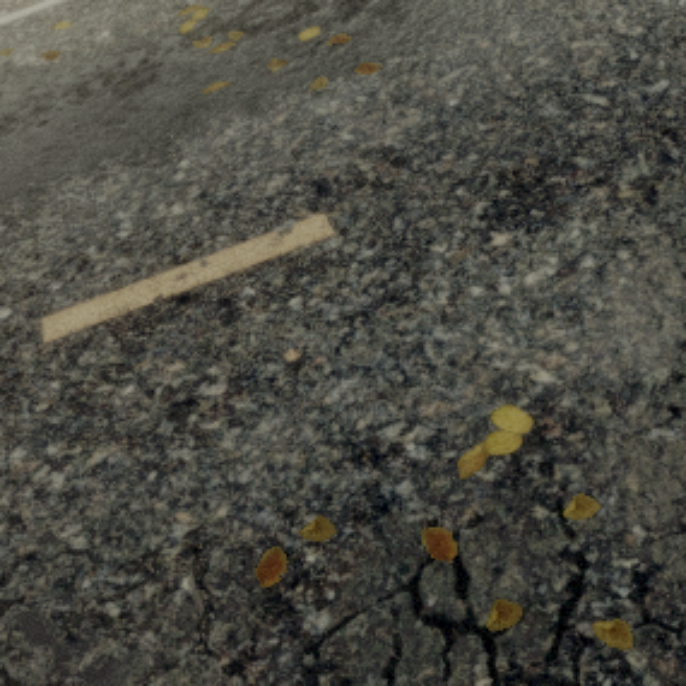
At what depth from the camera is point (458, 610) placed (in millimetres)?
2593

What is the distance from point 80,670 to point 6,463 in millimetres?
1059

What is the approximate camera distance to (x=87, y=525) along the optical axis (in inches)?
120

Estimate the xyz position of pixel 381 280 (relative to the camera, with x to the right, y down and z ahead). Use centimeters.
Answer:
(17, -27, 359)

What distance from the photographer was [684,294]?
127 inches

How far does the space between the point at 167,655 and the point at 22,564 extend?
767 mm

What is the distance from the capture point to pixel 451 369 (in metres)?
3.21

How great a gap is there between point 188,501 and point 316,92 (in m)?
2.64

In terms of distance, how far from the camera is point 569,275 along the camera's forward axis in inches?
134

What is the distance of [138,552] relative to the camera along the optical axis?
9.62ft

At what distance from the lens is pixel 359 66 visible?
4675mm

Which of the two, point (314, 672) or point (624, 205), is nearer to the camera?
point (314, 672)

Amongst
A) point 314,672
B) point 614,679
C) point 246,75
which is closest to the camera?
point 614,679

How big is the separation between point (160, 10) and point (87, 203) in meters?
2.06

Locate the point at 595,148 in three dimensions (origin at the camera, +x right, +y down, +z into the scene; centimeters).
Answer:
(122, -91, 387)

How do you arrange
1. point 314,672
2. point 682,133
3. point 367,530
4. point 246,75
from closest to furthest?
1. point 314,672
2. point 367,530
3. point 682,133
4. point 246,75

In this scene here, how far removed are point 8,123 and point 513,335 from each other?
3682 millimetres

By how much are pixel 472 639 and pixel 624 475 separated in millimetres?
827

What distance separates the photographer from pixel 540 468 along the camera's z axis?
287 centimetres

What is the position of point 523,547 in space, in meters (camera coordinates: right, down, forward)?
(0.64, 0.74, 2.69)

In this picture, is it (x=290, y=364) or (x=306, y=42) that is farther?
(x=306, y=42)

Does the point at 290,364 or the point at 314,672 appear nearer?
the point at 314,672

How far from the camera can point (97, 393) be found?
347 centimetres
